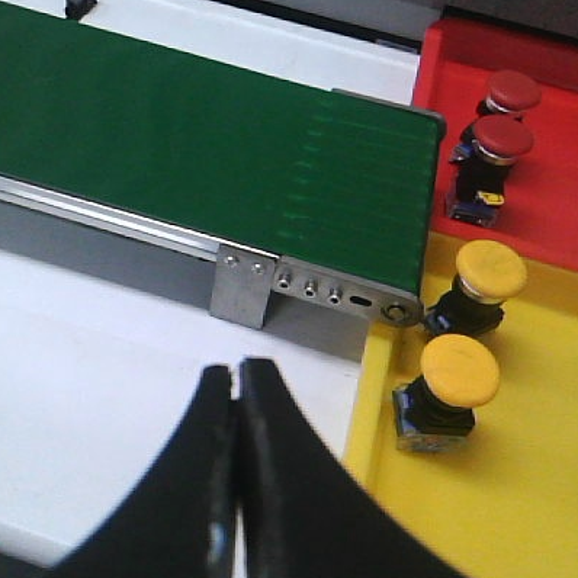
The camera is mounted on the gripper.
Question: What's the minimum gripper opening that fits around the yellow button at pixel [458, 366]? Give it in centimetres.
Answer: 3.7 centimetres

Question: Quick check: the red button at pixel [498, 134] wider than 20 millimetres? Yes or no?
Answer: yes

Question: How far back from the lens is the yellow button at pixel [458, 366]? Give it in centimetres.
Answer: 34.5 centimetres

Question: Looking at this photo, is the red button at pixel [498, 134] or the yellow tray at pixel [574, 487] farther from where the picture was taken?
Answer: the red button

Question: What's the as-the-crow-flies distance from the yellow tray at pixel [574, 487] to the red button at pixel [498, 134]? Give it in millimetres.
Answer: 212 millimetres

